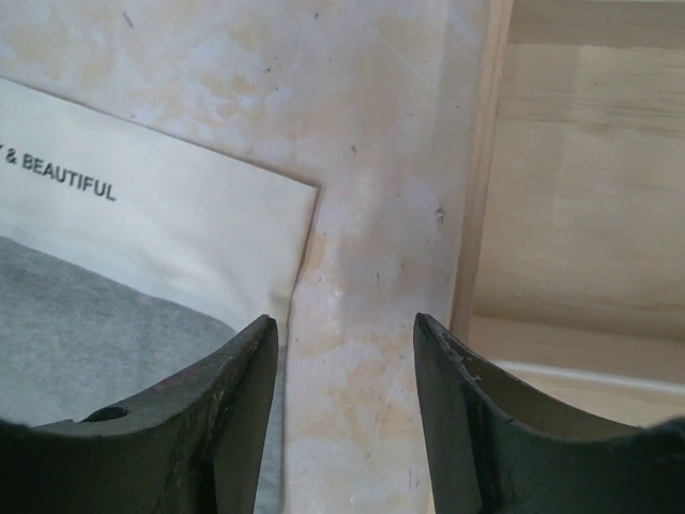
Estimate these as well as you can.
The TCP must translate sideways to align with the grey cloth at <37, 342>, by 16.1 cm to the left.
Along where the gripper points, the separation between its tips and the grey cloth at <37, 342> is 4.0 cm.
